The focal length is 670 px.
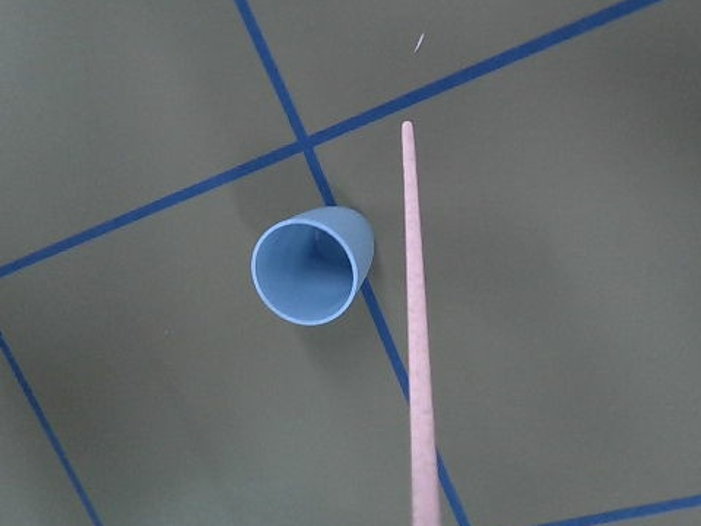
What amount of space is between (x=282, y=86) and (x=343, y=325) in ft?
0.693

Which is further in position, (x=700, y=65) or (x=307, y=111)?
(x=307, y=111)

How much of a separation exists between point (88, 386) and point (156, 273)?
0.158 meters

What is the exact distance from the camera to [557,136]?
505 mm

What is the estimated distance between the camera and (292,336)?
0.620 meters

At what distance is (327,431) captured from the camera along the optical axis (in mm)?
639

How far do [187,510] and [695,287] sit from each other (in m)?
0.537

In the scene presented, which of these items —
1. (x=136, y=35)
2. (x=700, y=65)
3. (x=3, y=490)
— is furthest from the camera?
(x=3, y=490)

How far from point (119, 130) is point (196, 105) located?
81 mm

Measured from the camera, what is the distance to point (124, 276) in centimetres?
65.3

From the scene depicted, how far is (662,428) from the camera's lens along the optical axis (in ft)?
1.792

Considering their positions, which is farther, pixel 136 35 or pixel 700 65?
pixel 136 35

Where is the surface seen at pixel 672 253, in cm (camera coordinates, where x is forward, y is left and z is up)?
(50.5, -24.5, 0.7)

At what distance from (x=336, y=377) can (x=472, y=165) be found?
230 millimetres

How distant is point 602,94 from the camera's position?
0.488m

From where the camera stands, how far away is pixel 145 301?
65.5cm

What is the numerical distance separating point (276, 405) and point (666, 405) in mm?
343

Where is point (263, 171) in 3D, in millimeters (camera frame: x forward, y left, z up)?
(582, 74, 78)

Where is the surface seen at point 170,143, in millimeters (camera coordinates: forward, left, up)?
(599, 159, 105)

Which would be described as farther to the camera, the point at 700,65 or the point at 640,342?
the point at 640,342

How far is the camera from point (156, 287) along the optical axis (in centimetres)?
64.6

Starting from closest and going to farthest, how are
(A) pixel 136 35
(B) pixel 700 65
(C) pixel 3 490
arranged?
(B) pixel 700 65 < (A) pixel 136 35 < (C) pixel 3 490

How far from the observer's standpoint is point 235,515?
27.50 inches
